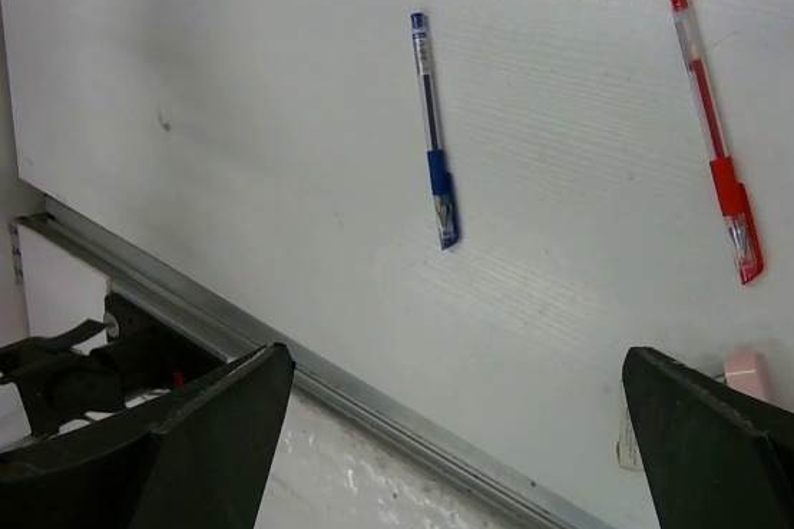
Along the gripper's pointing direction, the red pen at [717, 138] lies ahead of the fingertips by fifteen centimetres.
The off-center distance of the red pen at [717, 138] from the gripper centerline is thirteen centimetres right.
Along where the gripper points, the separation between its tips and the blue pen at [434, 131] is twenty-three centimetres.
